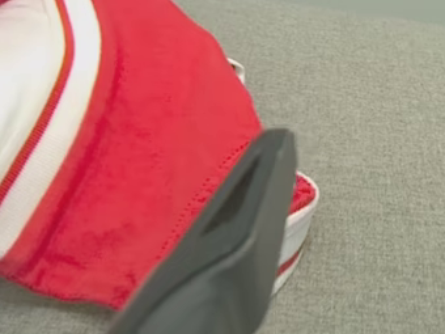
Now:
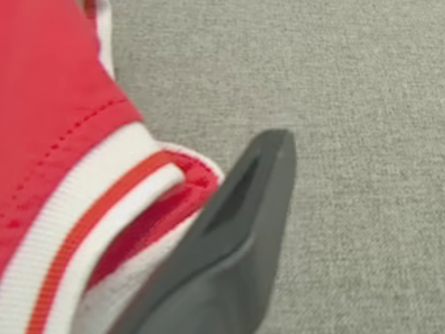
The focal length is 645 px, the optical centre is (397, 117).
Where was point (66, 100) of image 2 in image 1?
[231, 131]
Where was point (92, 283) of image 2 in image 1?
hidden
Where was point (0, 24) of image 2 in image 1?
[187, 80]
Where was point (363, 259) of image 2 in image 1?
[399, 257]
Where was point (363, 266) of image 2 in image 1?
[398, 261]
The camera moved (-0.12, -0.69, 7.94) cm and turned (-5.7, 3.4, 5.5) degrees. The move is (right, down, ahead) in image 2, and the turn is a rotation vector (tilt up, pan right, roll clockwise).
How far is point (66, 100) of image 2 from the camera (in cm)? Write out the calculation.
Match in image 1: (231, 131)
Lens distortion: small
Without the rotation = (231, 131) rotated by (5.7, -3.4, -5.5) degrees = (188, 85)
Parallax in x = 188 - 66 = 122 px
Pixels from centre = 188 - 397 = -209 px
Depth = (focal length * move right - pixels from centre * move ahead) / parallax = (645 * (-0.12) - (-209) * 7.94) / 122 = (-77.4 - (-1659.46)) / 122 = 1582.06 / 122 = 13.0 cm
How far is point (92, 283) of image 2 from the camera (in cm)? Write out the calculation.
Match in image 1: hidden, so can't triangulate
Depth by eye ~ 11.6 cm
